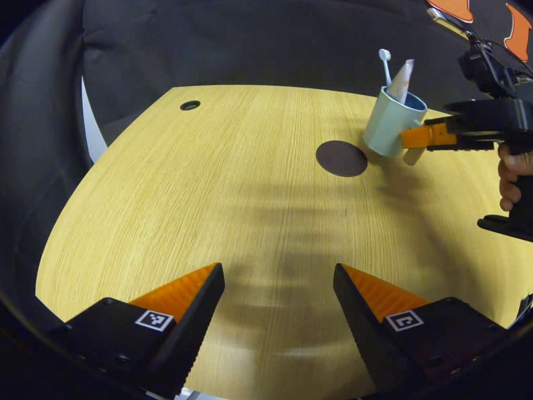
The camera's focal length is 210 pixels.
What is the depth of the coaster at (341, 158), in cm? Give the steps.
Real size ≈ 9.9 cm
Edge pixels: (315, 153), (368, 164)
Apparent size = √((368 − 315)² + (164 − 153)²) = 54 px
Distance = focal length × real size / apparent size = 210 × 9.9 / 54 = 38.5 cm
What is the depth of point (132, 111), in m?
0.55
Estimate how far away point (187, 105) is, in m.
0.50
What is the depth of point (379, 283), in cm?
11.2
